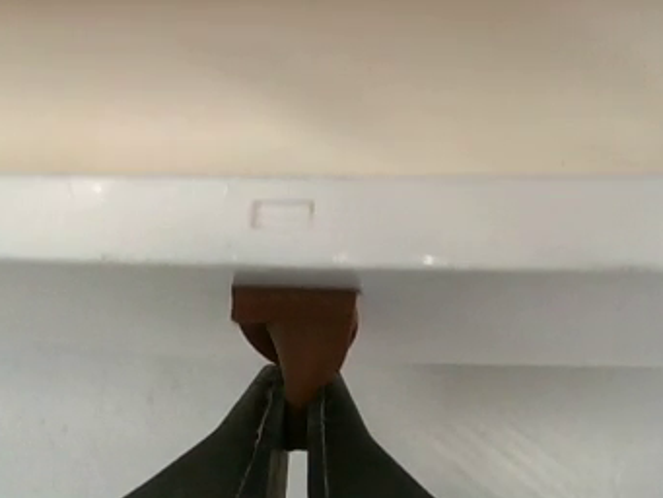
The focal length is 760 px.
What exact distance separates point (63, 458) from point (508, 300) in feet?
0.615

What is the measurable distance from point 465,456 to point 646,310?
0.409ft

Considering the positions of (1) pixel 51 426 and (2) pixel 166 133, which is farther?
(1) pixel 51 426

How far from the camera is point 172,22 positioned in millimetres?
207

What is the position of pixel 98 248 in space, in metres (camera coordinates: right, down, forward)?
(-0.035, 0.000, 0.115)

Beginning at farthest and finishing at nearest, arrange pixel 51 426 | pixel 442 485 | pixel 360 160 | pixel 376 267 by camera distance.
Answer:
pixel 51 426
pixel 442 485
pixel 360 160
pixel 376 267

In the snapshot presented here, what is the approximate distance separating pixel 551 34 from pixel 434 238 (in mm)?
111

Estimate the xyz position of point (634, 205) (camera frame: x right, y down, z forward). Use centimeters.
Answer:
(4.2, -0.6, 10.7)

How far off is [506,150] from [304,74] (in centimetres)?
5.5

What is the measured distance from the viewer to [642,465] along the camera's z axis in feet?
0.744

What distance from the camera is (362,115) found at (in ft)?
0.631

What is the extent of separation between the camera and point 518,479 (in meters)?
0.230

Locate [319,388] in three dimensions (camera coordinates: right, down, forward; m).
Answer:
(-0.002, 0.024, 0.128)

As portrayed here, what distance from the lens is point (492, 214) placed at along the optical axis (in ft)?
0.358

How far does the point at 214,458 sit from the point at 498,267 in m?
0.047

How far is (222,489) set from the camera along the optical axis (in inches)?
3.36

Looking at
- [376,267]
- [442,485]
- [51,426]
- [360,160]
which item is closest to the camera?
[376,267]

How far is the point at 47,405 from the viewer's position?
259mm

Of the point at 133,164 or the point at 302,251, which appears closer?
the point at 302,251

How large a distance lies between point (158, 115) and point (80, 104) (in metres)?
0.022

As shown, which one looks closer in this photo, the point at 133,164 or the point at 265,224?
the point at 265,224

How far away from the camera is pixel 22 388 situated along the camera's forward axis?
10.32 inches

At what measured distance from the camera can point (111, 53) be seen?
20.7 centimetres
